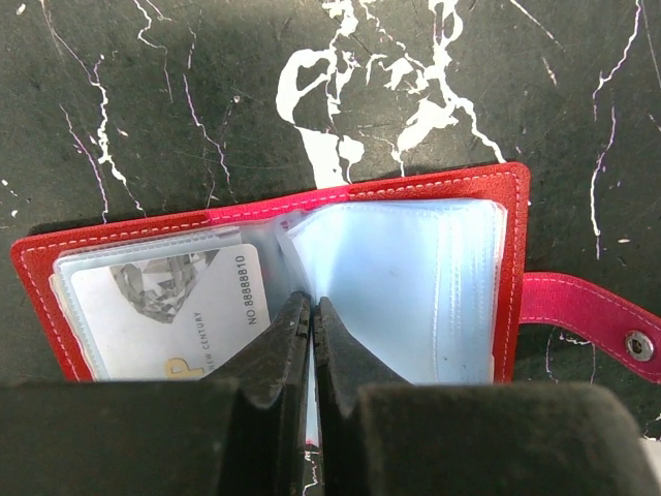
[request] Estimate depth: point column 0, row 227. (in centimeters)
[reply] Approximately 12.8 cm
[request] Is point column 56, row 470 in front of point column 119, row 93, as seen from the camera?
[reply] Yep
[request] Quick one: depth of point column 211, row 268 (centimeters)?
[reply] Approximately 13.4 cm
[request] What's the depth of point column 386, row 158 in this frame (centimeters)?
[reply] Approximately 13.7 cm
[request] Estimate depth: point column 177, row 222. (in centimeters)
[reply] Approximately 13.4 cm
[request] Distance of point column 525, row 105 from the lens (centimeters)?
[reply] Approximately 13.7 cm
[request] What is the true 3D distance from point column 177, row 222 to point column 119, row 93 (centimeters)?
[reply] Approximately 3.9 cm
[request] How long would a straight line from point column 386, row 158 to point column 525, row 105 be (centimeters)?
[reply] Approximately 4.5 cm
